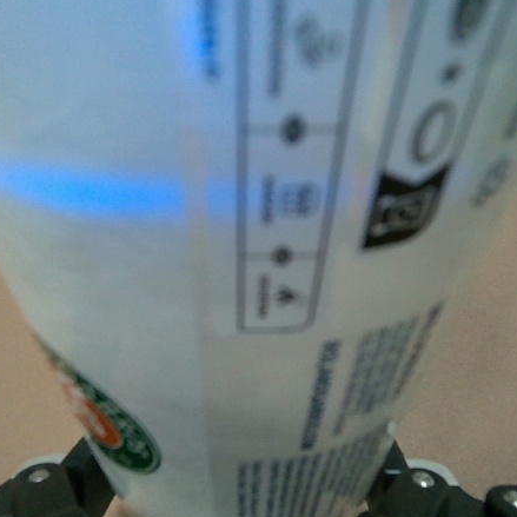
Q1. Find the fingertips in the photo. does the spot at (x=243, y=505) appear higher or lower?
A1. Lower.

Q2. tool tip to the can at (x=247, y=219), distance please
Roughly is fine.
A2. 13cm.

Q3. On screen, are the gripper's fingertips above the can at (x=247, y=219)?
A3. No.

